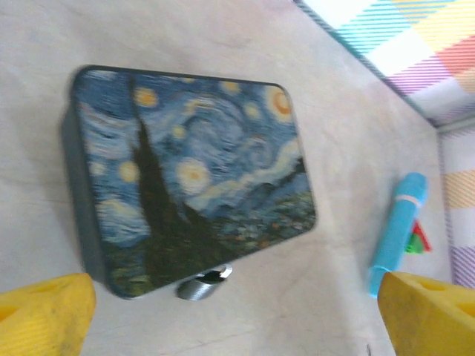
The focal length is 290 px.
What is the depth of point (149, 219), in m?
0.161
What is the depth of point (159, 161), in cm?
17.1
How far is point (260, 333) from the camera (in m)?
0.282
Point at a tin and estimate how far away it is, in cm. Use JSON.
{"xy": [194, 179], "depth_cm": 18.3}
